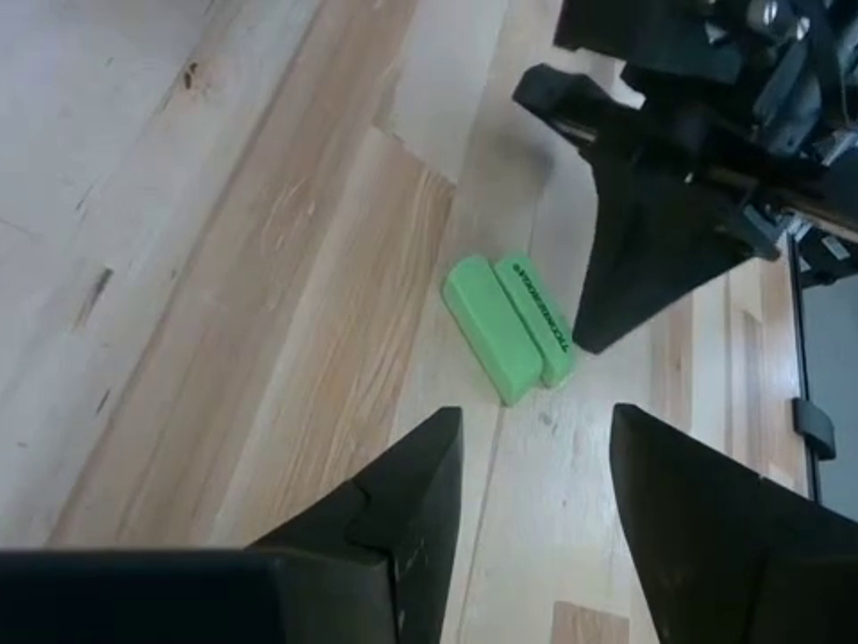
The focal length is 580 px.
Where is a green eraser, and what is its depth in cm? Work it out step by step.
Position in the image: (476, 301)
Edge pixels: (457, 265), (528, 390)
Span in pixels = √((528 − 457)² + (390 − 265)²) = 144 px
Physical span ≈ 5.7 cm
Depth = focal length × physical span ÷ span in pixels = 580 × 5.7 ÷ 144 = 23.0 cm
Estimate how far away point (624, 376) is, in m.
0.29
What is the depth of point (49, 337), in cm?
14.1
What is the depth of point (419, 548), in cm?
6.7
